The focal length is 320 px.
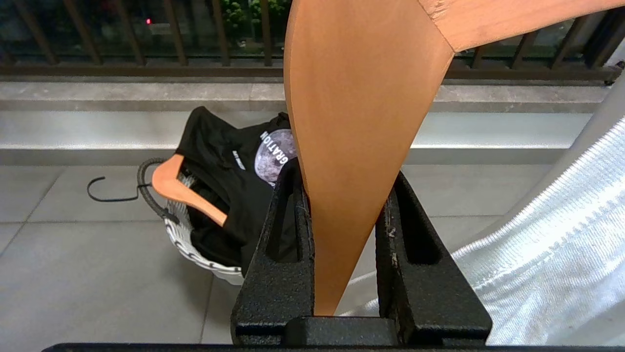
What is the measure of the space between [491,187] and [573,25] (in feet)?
1.676

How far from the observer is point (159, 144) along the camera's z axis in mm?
1037

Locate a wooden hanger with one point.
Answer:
(356, 122)

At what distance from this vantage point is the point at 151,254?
2.829 ft

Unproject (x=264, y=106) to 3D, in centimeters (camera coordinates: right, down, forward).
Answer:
(-14.8, -20.3, 92.9)

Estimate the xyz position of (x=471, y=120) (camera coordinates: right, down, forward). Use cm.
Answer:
(50.1, -17.8, 101.3)

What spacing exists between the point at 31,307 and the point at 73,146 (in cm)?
50.5

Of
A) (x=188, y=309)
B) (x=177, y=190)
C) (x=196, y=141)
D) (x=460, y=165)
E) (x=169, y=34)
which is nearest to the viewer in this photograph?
(x=177, y=190)

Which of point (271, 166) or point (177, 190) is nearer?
point (177, 190)

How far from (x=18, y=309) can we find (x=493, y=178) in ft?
4.580

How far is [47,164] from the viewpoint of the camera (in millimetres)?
1068

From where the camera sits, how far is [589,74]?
96.7 cm

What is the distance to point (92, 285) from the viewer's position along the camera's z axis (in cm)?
80.1

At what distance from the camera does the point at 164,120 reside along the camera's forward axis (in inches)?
38.50

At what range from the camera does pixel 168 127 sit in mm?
999

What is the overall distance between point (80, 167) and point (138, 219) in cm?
34.4

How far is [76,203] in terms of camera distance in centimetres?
97.0

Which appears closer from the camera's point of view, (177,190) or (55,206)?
(177,190)
